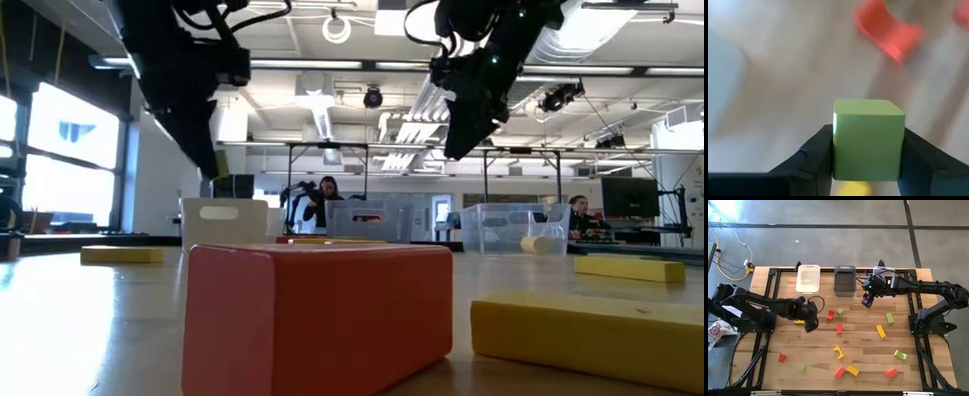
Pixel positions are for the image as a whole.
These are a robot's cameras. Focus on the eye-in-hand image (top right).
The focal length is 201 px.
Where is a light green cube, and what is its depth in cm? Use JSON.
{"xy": [867, 138], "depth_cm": 8.2}
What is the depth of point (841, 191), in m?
0.200
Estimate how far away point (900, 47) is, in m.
0.185
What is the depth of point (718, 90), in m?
0.201
